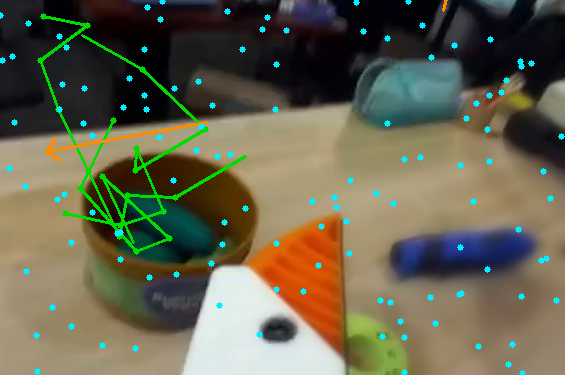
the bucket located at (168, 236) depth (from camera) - 41 cm
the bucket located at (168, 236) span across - 13 cm
